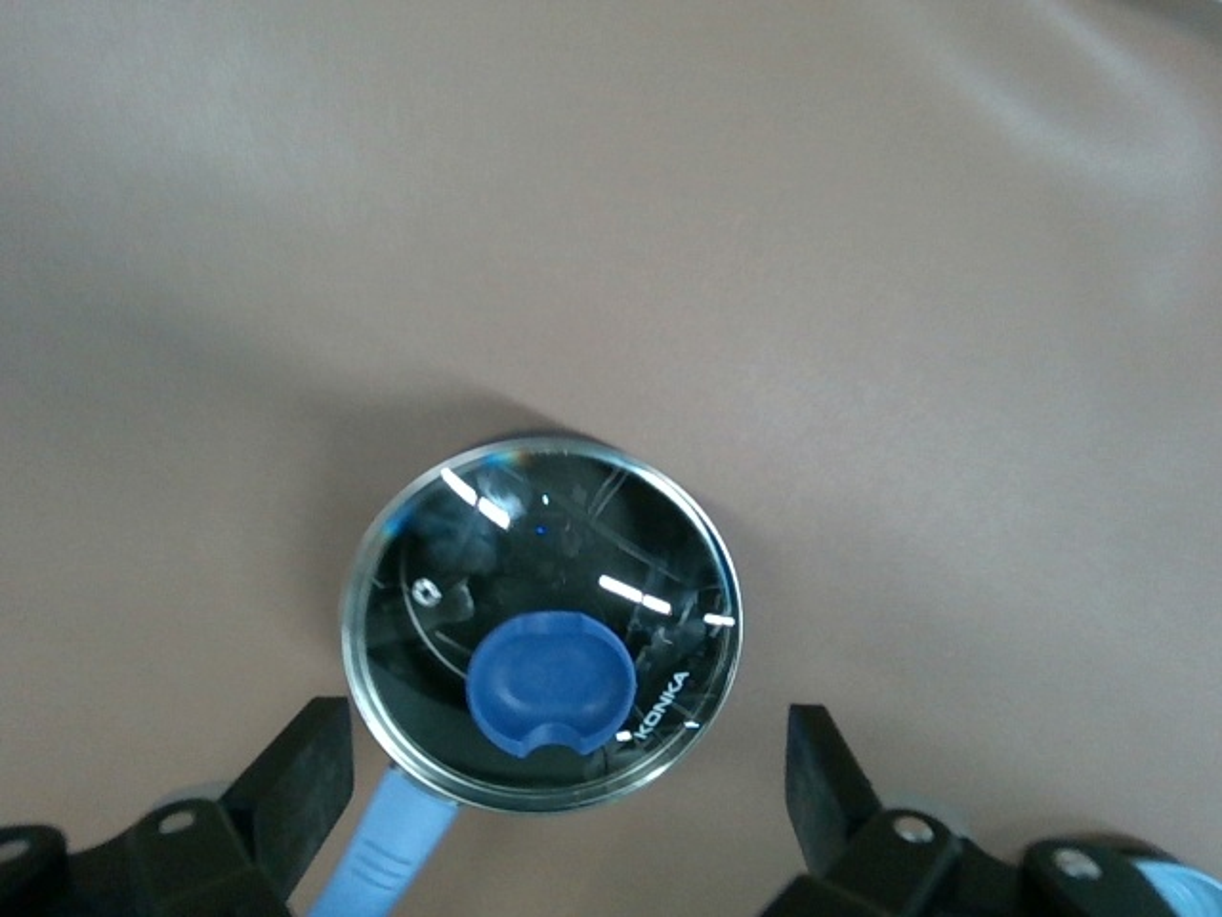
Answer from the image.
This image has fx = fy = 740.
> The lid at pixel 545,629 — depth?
Somewhere near 262 millimeters.
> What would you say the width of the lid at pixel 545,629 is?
Approximately 173 millimeters.
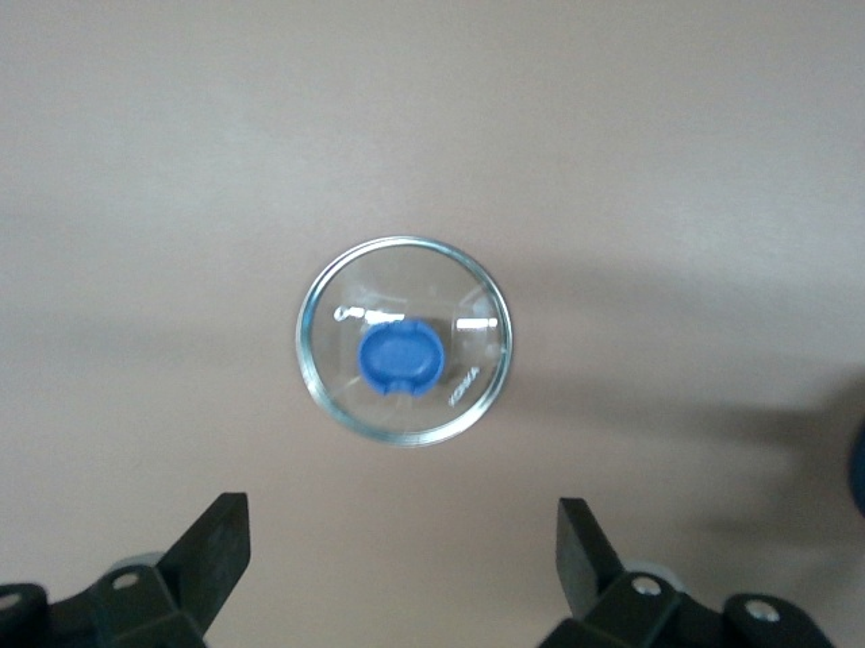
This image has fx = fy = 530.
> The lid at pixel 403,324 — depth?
Somewhere near 368 millimeters.
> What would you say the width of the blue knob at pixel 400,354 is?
Approximately 62 millimeters.
